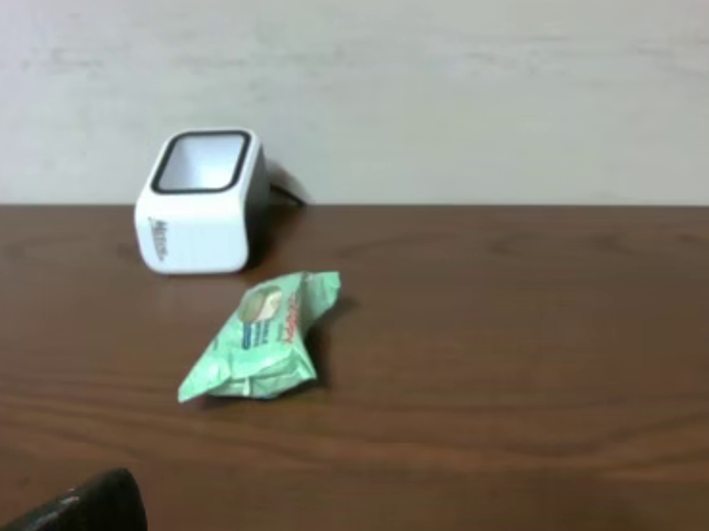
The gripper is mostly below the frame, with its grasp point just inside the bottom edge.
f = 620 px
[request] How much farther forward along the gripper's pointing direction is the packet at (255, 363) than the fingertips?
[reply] 0.234m along the approach axis.
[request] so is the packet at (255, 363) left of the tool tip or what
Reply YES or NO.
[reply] YES.
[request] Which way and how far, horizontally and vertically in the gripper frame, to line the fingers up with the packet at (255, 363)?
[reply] It's 0.112m to the left and 0.112m down.
